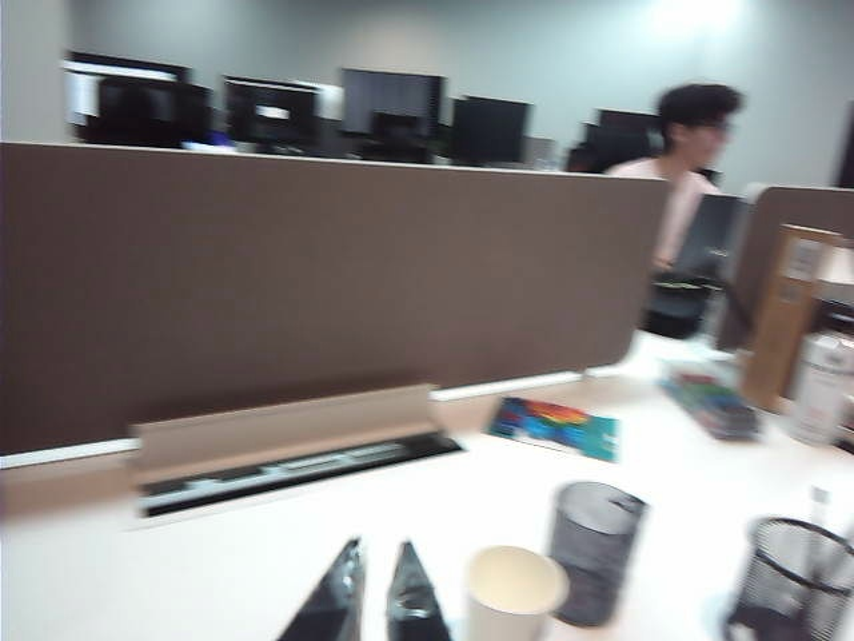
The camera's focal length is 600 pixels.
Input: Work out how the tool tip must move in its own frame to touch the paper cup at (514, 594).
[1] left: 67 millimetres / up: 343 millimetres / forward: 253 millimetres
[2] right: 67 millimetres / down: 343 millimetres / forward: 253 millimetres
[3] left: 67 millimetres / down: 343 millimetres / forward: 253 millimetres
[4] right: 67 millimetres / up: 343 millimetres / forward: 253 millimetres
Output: 2
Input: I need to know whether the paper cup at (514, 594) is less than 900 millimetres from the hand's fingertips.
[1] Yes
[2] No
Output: 1
